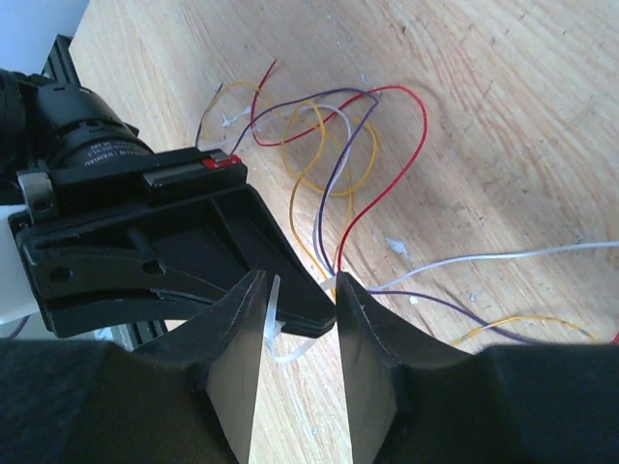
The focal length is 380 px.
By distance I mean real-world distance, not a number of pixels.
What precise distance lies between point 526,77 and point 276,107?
181mm

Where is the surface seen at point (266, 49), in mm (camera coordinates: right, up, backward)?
(-39, 159, -326)

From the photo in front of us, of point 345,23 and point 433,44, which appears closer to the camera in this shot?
point 433,44

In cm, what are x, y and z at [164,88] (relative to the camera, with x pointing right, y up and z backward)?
(-16.3, 16.2, -41.9)

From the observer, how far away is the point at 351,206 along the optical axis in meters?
0.264

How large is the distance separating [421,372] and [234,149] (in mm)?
322

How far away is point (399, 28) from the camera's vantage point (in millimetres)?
251

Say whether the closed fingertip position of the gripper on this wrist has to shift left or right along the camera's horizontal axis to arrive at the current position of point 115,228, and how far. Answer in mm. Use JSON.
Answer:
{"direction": "left", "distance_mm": 73}

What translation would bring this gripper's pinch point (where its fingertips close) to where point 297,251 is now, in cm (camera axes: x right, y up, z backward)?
(-0.5, 0.5, -14.2)

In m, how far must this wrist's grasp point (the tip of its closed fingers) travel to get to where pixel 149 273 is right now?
0.060

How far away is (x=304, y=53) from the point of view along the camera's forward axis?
0.983 ft

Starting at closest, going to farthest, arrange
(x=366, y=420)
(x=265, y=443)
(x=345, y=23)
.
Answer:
(x=366, y=420) < (x=345, y=23) < (x=265, y=443)

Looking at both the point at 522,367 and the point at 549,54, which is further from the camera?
the point at 549,54

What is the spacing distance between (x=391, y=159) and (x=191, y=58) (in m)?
0.264

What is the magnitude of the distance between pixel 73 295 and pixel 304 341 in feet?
0.547

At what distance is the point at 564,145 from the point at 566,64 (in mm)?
42

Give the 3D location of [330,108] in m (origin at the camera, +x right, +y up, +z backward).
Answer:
(0.014, 0.093, -0.281)

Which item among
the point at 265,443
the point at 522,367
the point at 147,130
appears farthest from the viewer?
the point at 147,130

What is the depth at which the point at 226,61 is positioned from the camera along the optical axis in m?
0.357

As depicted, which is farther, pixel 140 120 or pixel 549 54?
pixel 140 120

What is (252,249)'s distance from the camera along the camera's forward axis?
7.02 inches

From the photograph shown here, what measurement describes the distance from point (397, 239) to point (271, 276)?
0.338ft

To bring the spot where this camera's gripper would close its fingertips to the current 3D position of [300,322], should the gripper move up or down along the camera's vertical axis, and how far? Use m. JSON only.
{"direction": "down", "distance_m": 0.020}

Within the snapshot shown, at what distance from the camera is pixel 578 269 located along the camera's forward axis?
0.184 metres

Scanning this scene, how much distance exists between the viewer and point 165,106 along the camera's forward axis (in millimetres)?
415

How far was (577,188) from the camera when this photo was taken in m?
0.187

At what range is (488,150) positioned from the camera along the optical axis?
21.3 centimetres
